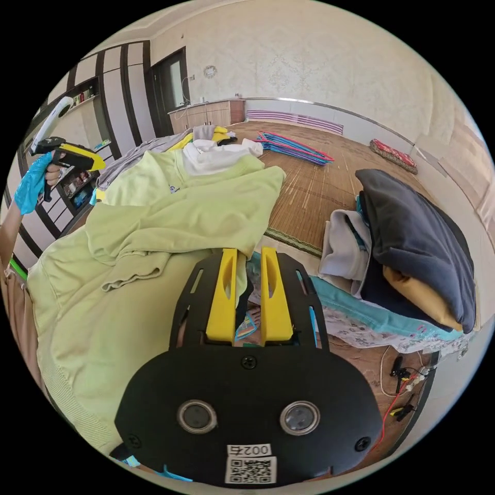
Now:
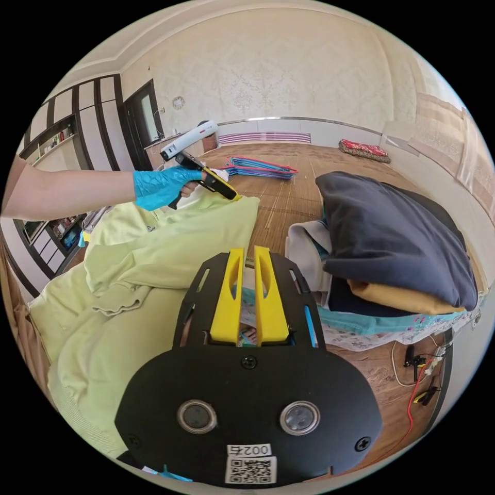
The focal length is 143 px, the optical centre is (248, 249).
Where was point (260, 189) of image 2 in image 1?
[294, 169]
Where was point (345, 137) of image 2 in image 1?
[378, 138]
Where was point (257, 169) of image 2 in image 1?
[290, 149]
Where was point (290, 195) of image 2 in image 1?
[324, 181]
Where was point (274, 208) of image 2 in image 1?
[310, 191]
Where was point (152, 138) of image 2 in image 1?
[178, 104]
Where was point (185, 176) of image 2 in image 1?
moved
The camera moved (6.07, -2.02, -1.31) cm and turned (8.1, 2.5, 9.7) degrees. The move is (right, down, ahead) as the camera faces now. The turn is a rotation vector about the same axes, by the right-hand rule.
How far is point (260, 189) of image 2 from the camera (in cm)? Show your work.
Match in image 1: (294, 169)
Lens distortion: too large to triangulate
Depth ≈ 55.5 cm
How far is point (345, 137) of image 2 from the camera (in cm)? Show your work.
Match in image 1: (378, 138)
Lens distortion: too large to triangulate
Depth ≈ 148.6 cm
